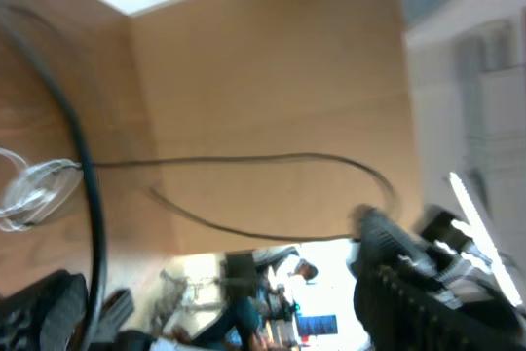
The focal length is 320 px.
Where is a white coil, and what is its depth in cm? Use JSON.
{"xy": [47, 180], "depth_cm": 59.5}
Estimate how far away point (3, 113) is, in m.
0.524
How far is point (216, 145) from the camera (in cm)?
101.1
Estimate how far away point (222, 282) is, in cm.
320.6
